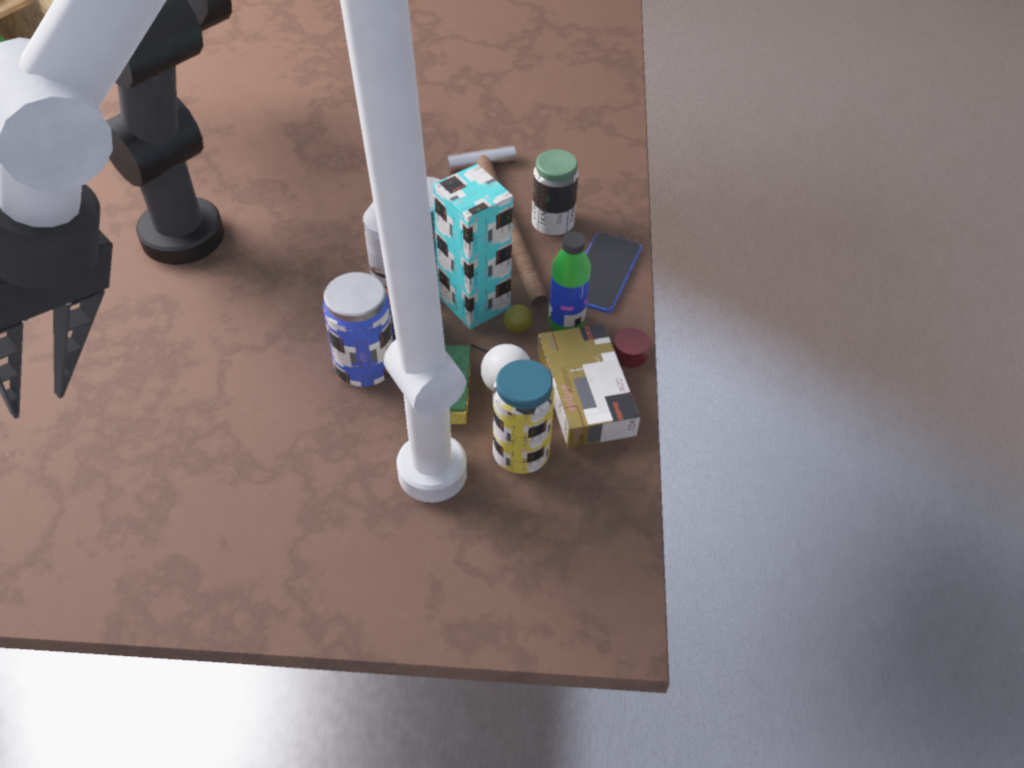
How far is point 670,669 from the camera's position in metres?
1.981

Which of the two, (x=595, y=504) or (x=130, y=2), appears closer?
(x=130, y=2)

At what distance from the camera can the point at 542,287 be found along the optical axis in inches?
54.70

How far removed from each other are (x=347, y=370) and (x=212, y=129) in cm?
62.1

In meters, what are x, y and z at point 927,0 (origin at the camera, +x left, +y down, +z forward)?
(-1.542, -1.423, 3.635)

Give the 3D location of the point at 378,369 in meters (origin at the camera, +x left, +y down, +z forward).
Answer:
(0.174, -0.019, 1.275)

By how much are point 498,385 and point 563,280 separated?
23.3 centimetres

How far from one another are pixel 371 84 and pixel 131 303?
782mm

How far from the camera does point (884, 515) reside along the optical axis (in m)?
2.221

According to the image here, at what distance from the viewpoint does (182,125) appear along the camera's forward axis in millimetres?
1310

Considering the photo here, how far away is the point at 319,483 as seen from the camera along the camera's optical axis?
3.941ft

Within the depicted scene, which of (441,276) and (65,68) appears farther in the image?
(441,276)

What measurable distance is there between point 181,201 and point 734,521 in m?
1.389

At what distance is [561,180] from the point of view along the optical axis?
4.612 ft

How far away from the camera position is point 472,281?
129.7 cm

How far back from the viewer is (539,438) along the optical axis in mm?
1162

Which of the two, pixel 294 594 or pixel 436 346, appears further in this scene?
pixel 294 594
